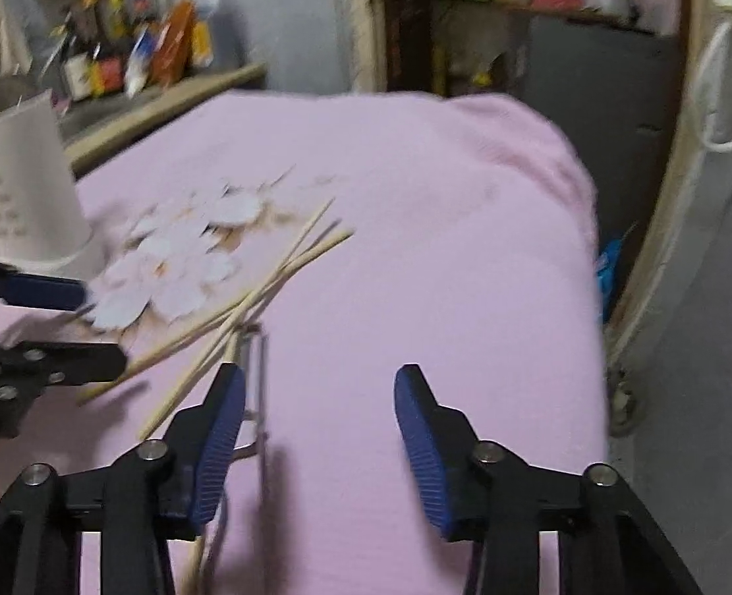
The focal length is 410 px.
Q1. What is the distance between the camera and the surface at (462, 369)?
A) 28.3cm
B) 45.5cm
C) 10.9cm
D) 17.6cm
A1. D

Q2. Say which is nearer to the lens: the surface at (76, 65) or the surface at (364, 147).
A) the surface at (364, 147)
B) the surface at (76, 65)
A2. A

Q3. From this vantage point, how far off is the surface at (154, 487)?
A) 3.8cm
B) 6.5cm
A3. B

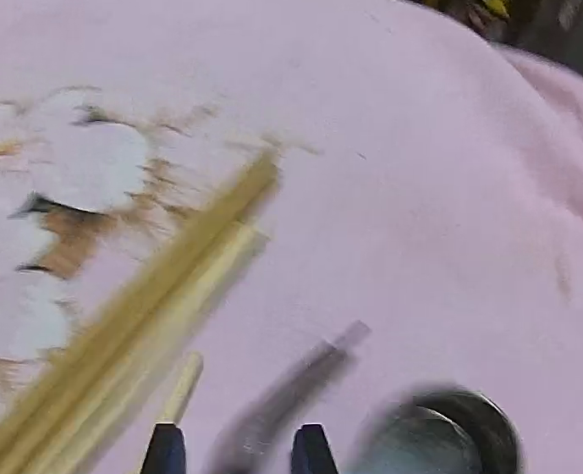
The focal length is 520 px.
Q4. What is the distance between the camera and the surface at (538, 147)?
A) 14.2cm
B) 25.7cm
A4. B

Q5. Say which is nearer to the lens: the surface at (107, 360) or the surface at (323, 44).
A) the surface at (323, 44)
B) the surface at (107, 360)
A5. B

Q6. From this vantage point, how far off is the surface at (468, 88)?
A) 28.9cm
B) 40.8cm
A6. A

